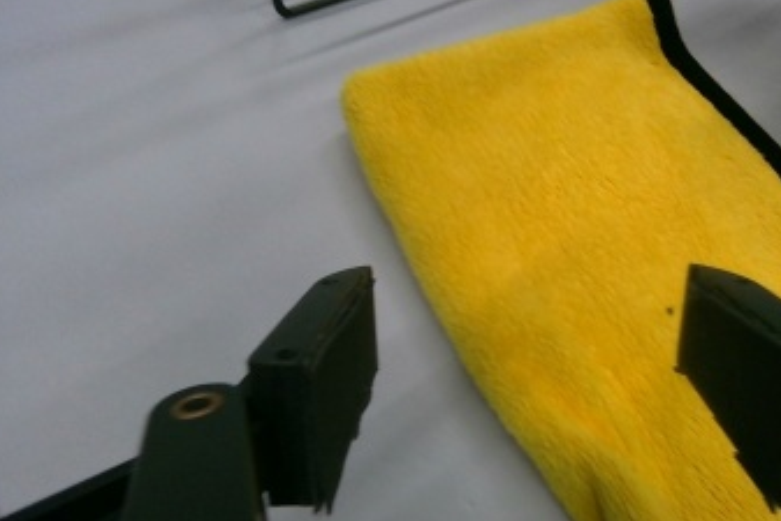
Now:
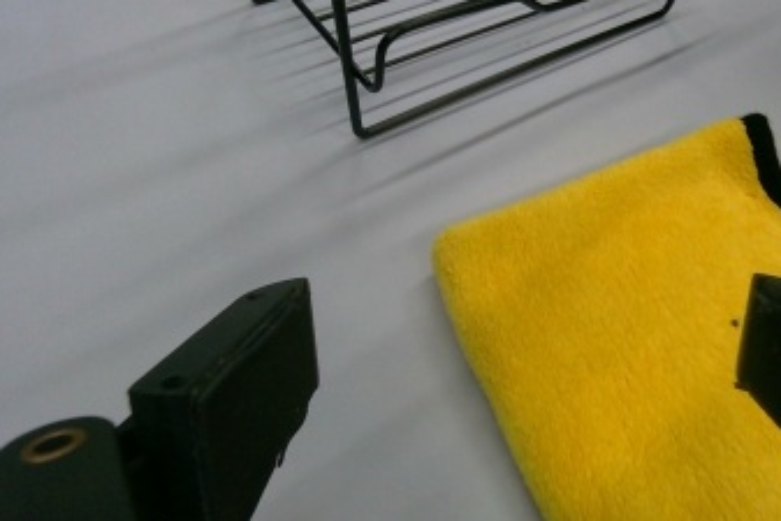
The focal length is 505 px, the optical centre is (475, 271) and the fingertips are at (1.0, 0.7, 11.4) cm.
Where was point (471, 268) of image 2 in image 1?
[374, 105]
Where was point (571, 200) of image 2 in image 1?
[473, 51]
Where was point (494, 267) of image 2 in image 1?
[397, 106]
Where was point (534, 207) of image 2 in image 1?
[437, 54]
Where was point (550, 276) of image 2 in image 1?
[452, 117]
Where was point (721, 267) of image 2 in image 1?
[619, 117]
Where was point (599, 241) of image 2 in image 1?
[501, 90]
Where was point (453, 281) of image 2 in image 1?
[357, 117]
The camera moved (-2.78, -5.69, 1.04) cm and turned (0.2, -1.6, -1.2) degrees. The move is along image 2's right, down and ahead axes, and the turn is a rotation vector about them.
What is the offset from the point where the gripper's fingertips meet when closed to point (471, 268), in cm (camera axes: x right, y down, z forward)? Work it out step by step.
Same point in image 1: (374, 105)
Lens distortion: small
With the camera's turn undone = (374, 105) rotated by (-0.2, 1.6, 1.2) degrees = (392, 106)
Disparity in y = 106 - 268 = -162 px
Pixels from centre = 106 - 271 = -165 px
Depth = (focal length * move down - pixels from centre * move ahead) / disparity = (505 * (-5.69) - (-165) * 1.04) / (-162) = (-2873.45 - (-171.6)) / (-162) = -2701.85 / (-162) = 16.7 cm
Right of the camera = (x - centre x) * depth / focal length = (471 - 475) * 16.7 / 505 = -0.1 cm
Down from the camera = (y - centre y) * depth / focal length = (268 - 271) * 16.7 / 505 = -0.1 cm
From the fingertips = (right, down, depth) - fingertips = (-0.1, -0.1, 16.7) - (1.0, 0.7, 11.4) = (-1.1, -0.8, 5.3) cm
Between the fingers? no
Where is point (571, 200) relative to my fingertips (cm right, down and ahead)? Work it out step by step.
Same point in image 1: (473, 51)
Lens distortion: small
With the camera's turn undone = (473, 51) rotated by (-0.2, 1.6, 1.2) degrees = (492, 53)
Disparity in y = 53 - 200 = -147 px
Pixels from centre = 53 - 271 = -218 px
Depth = (focal length * move down - pixels from centre * move ahead) / disparity = (505 * (-5.69) - (-218) * 1.04) / (-147) = (-2873.45 - (-226.72)) / (-147) = -2646.73 / (-147) = 18.0 cm
Right of the camera = (x - centre x) * depth / focal length = (571 - 475) * 18.0 / 505 = 3.4 cm
Down from the camera = (y - centre y) * depth / focal length = (200 - 271) * 18.0 / 505 = -2.5 cm
From the fingertips = (right, down, depth) - fingertips = (3.4, -2.5, 18.0) - (1.0, 0.7, 11.4) = (2.4, -3.2, 6.6) cm
Between the fingers? no
